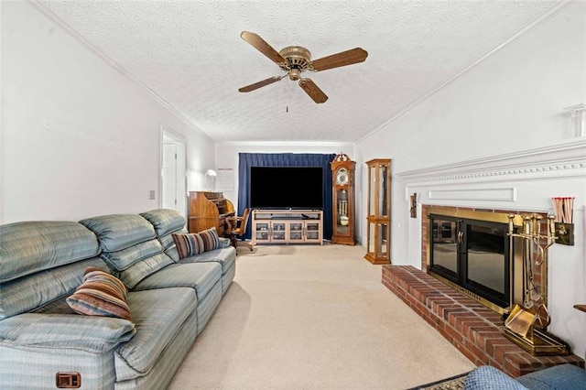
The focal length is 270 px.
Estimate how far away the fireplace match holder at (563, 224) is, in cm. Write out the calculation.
Endpoints: (563, 196), (563, 244)
True span ≈ 30.3 cm
Apparent span = 244 - 196 = 48 px
Distance = focal length * true span / apparent span = 270 * 30.3 / 48 = 170.4 cm
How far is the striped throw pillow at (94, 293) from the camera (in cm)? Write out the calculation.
Endpoints: (66, 299), (126, 299)
True span ≈ 32.9 cm
Apparent span = 126 - 66 = 60 px
Distance = focal length * true span / apparent span = 270 * 32.9 / 60 = 148.1 cm
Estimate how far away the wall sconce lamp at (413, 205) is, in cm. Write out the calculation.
Endpoints: (413, 192), (413, 218)
True span ≈ 34.4 cm
Apparent span = 218 - 192 = 26 px
Distance = focal length * true span / apparent span = 270 * 34.4 / 26 = 357.2 cm
